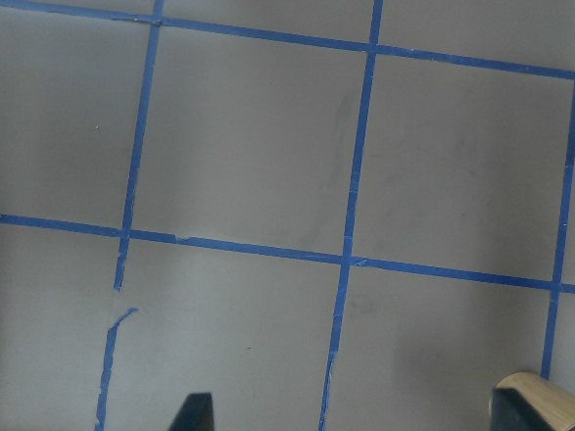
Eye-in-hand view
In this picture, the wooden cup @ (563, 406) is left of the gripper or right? From the hand's current position, the wooden cup @ (563, 406) is to the right.
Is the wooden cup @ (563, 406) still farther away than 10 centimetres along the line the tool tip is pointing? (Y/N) Y
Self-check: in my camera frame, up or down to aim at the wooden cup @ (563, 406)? In image space, the end effector points at the wooden cup @ (563, 406) after moving down.
